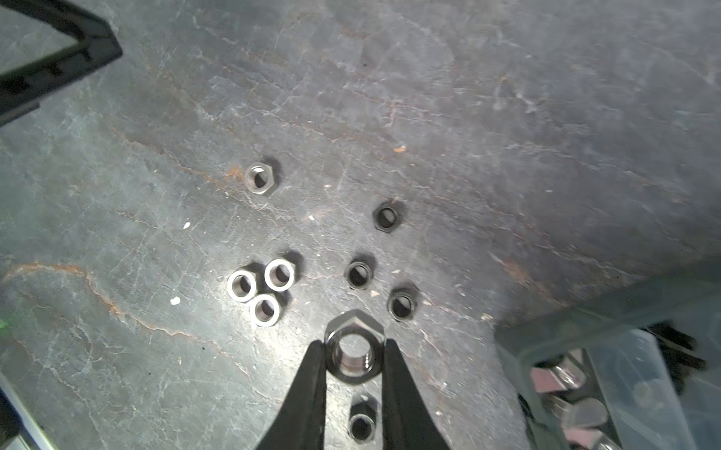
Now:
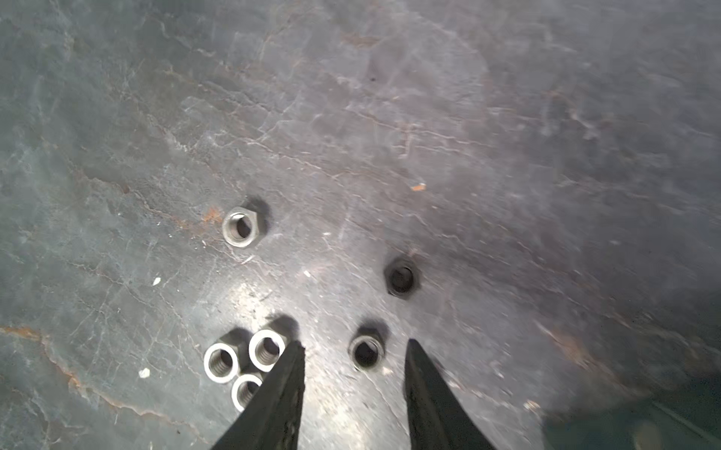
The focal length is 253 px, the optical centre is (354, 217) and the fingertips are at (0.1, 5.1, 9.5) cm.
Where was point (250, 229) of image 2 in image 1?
[265, 181]
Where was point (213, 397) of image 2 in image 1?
[233, 318]
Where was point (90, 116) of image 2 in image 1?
[131, 91]
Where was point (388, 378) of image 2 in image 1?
[375, 299]
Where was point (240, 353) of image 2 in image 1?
[257, 278]
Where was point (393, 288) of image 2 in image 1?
[380, 227]
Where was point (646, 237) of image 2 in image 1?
[571, 186]
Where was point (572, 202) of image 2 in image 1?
[517, 160]
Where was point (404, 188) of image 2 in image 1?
[389, 150]
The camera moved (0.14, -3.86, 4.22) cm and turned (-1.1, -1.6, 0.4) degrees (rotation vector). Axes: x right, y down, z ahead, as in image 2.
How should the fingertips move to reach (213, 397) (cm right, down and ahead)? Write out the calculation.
In image 1: (233, 318)
Lens distortion: small
Without the rotation = (233, 318) rotated by (1.1, 1.6, -0.4) degrees = (243, 312)
Parallax in y = 312 - 397 = -85 px
Pixels from centre = 312 - 217 = 95 px
Depth = (focal length * move down - pixels from centre * move ahead) / parallax = (253 * (-3.86) - 95 * 4.22) / (-85) = (-976.58 - 400.9) / (-85) = -1377.48 / (-85) = 16.2 cm
Right of the camera ~ -9.0 cm
Down from the camera ~ 10.8 cm
Offset = (right, down, depth) - fingertips = (-9.0, 10.8, 16.2) - (0.1, 5.1, 9.5) = (-9.1, 5.7, 6.7) cm
Is that point where the fingertips would close? no
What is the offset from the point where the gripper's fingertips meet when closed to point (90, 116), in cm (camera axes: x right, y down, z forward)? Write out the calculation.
In image 1: (131, 91)
Lens distortion: small
Without the rotation = (131, 91) rotated by (1.1, 1.6, -0.4) degrees = (140, 90)
Parallax in x = 140 - 90 = 50 px
Pixels from centre = 140 - 354 = -214 px
Depth = (focal length * move right - pixels from centre * move ahead) / parallax = (253 * 0.14 - (-214) * 4.22) / 50 = (35.42 - (-903.08)) / 50 = 938.5 / 50 = 18.8 cm
Right of the camera ~ -19.7 cm
Down from the camera ~ -7.0 cm
Offset = (right, down, depth) - fingertips = (-19.7, -7.0, 18.8) - (0.1, 5.1, 9.5) = (-19.8, -12.1, 9.3) cm
Is that point where the fingertips would close? no
